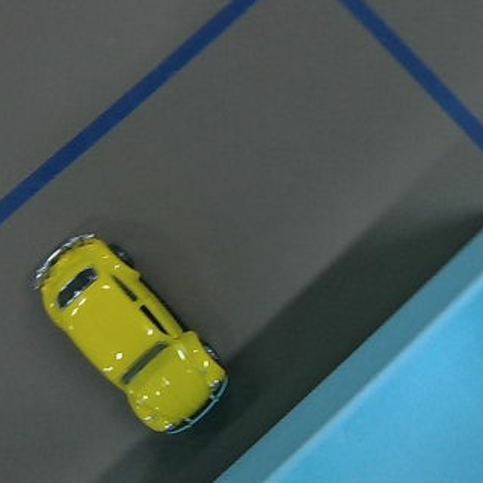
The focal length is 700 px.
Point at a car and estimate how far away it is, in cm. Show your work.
Position in the image: (95, 296)
Endpoints: (55, 249), (203, 415)
Size in pixels = √((203 - 55)² + (415 - 249)²) = 222 px
Real size ≈ 11.6 cm
Distance from the camera = focal length × real size / size in pixels = 700 × 11.6 / 222 = 36.6 cm
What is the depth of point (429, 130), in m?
0.374
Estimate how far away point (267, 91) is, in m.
0.379
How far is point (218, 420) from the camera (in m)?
0.366
